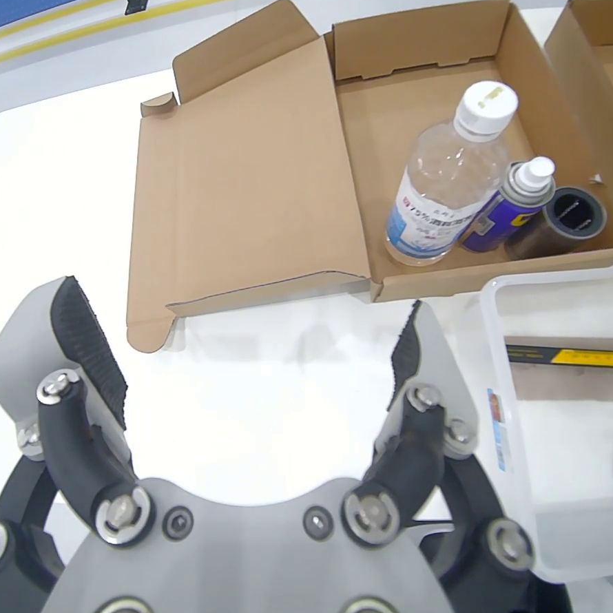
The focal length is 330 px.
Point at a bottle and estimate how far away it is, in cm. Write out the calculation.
Position in the image: (459, 160)
Edge pixels: (411, 154), (494, 192)
Size in pixels = sqrt((494 - 411)^2 + (192 - 154)^2) = 91 px
Physical size ≈ 6.3 cm
Depth = focal length * physical size / size in pixels = 330 * 6.3 / 91 = 22.8 cm
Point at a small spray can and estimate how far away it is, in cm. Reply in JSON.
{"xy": [529, 185], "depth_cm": 24.2}
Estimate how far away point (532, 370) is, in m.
0.297
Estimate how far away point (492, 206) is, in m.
0.272
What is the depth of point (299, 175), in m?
0.342
